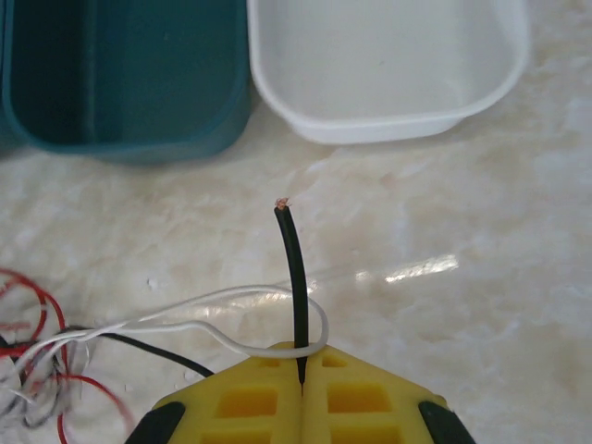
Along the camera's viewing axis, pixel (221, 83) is 0.289 metres out.
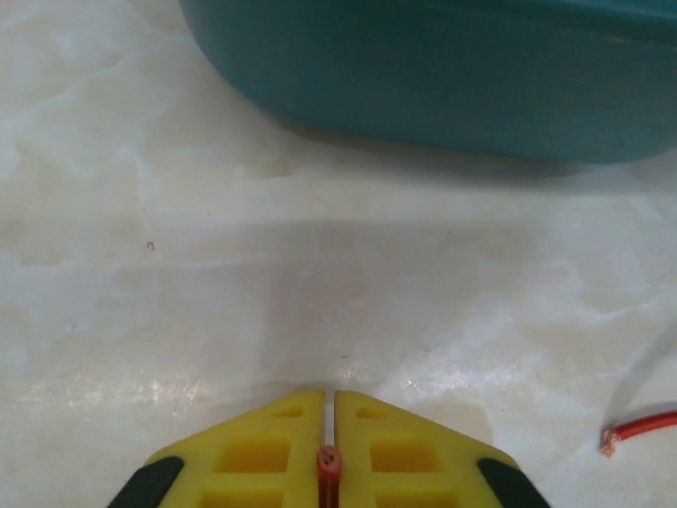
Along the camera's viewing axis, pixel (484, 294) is 0.111 metres out.
